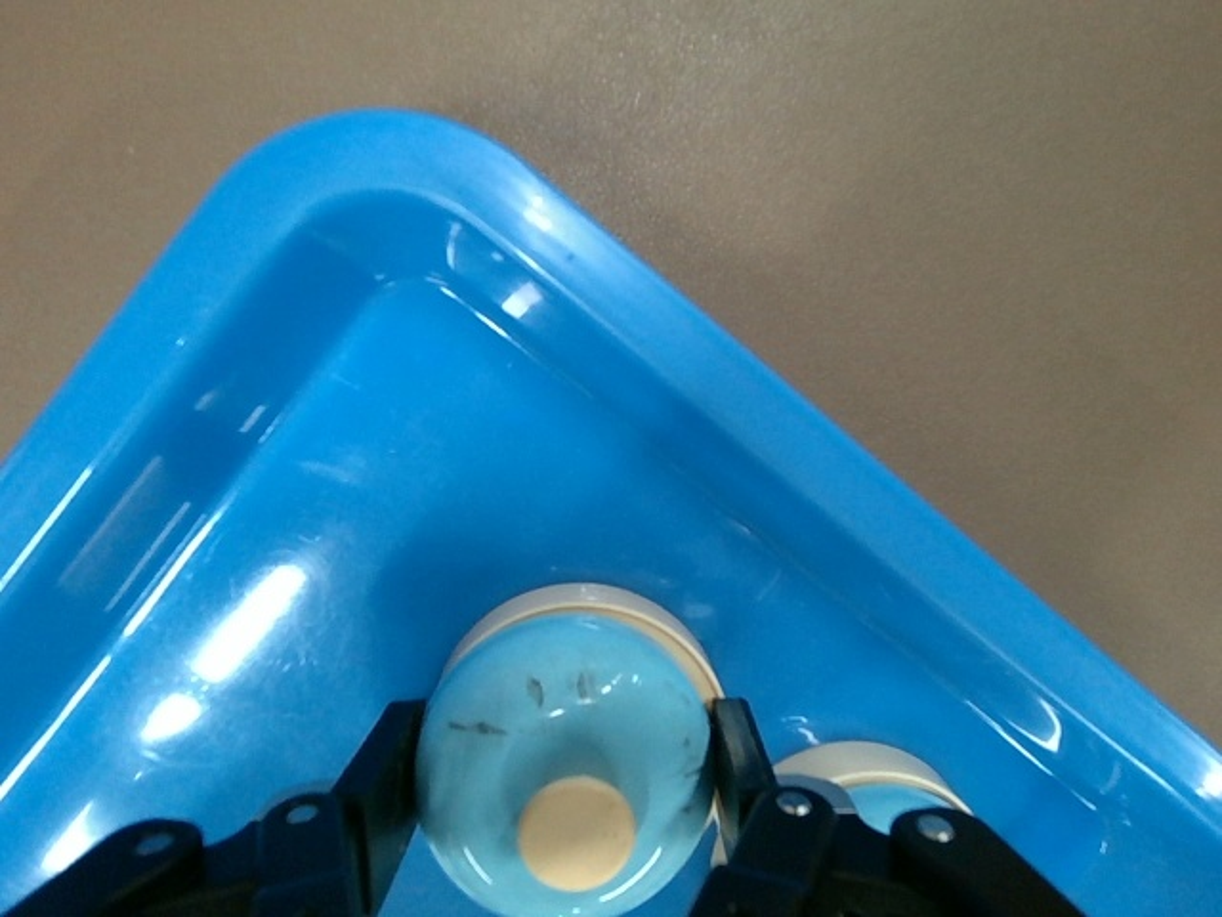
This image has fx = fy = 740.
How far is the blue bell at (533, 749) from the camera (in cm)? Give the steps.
True span: about 5.4 cm
Edges: (419, 749), (711, 749)
Span in pixels = 711 - 419 = 292 px
Depth = focal length * true span / span in pixels = 740 * 5.4 / 292 = 13.7 cm
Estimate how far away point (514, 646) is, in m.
0.13
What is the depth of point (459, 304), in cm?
15.2
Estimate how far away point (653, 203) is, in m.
0.16
